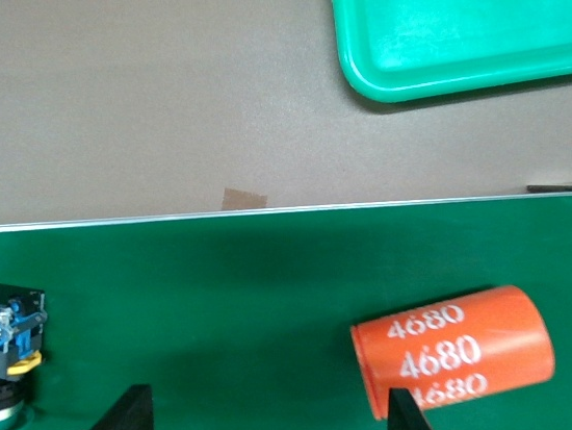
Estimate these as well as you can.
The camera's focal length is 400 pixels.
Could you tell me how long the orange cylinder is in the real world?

84 mm

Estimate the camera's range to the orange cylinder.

178 mm

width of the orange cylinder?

44 mm

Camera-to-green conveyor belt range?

210 mm

